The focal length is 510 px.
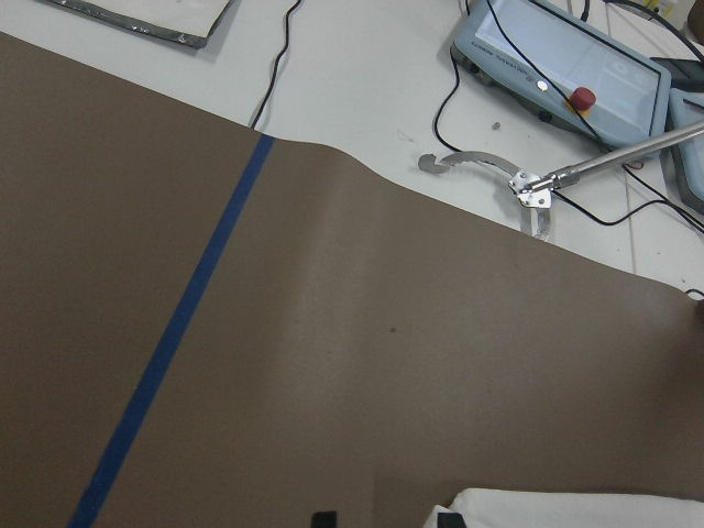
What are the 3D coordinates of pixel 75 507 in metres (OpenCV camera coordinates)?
(-0.123, 0.107, 0.226)

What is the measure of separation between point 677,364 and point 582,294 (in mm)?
84

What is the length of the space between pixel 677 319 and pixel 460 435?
0.722 feet

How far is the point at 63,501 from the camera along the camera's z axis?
0.226m

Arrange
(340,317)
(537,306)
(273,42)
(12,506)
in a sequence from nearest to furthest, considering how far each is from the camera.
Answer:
(12,506)
(340,317)
(537,306)
(273,42)

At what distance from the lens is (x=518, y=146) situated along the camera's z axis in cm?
61.8

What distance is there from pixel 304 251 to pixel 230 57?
0.328 metres

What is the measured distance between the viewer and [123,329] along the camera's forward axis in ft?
0.889

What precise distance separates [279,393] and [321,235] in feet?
0.358

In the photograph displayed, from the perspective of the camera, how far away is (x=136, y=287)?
28.4cm

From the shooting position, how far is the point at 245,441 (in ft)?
0.855

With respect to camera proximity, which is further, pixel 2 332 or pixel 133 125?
pixel 133 125

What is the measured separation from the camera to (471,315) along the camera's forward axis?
0.341m

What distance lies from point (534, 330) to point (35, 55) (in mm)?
387

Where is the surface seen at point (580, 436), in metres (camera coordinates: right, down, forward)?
(0.142, 0.106, 0.319)

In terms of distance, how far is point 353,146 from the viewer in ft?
1.768

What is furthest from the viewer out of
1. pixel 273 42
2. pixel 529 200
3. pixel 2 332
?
pixel 273 42

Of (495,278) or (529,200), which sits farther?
(529,200)

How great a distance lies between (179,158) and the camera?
336mm

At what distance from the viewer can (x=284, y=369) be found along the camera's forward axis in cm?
28.6

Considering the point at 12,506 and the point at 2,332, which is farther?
the point at 2,332

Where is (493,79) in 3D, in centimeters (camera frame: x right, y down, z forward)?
(18.1, -24.1, 65.7)

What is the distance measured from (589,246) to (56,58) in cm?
52.6
